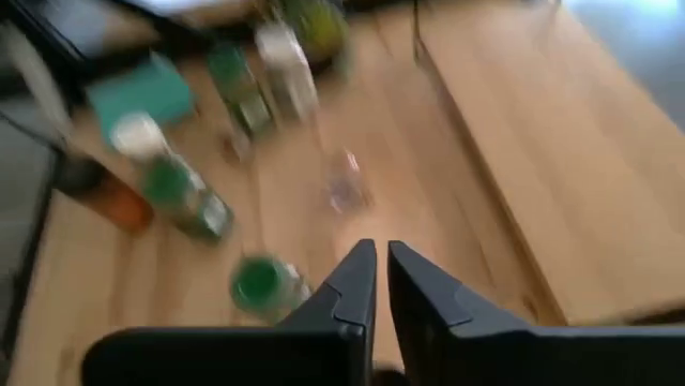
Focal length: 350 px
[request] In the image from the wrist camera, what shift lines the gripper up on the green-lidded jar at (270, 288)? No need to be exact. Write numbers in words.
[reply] left seven centimetres, down ten centimetres
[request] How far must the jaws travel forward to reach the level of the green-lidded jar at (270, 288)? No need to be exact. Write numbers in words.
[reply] eleven centimetres
